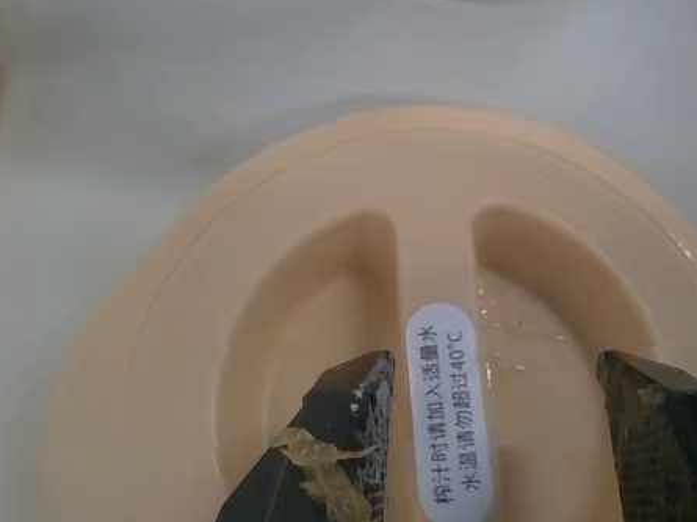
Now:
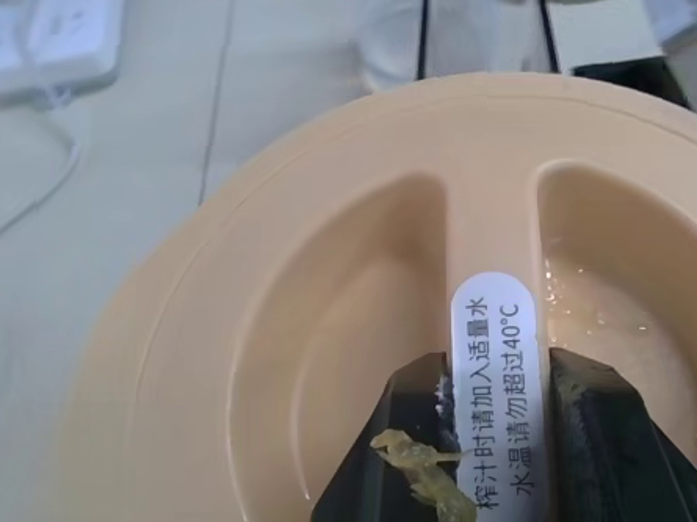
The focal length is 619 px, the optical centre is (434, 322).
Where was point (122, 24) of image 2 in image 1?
out of view
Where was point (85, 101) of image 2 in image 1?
out of view
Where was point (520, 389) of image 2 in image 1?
moved
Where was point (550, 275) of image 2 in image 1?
moved
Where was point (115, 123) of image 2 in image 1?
out of view
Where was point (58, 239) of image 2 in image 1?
out of view
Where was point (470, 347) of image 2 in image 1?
moved
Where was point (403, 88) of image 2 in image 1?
moved
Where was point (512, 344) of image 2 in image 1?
moved
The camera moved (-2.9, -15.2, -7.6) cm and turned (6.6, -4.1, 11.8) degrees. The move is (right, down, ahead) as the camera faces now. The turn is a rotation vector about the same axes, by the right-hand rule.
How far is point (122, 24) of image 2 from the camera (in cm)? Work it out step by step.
Match in image 1: out of view, so can't triangulate
Estimated depth ≈ 41.0 cm
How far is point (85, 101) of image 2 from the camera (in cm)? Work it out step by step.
Match in image 1: out of view, so can't triangulate
Estimated depth ≈ 37.8 cm
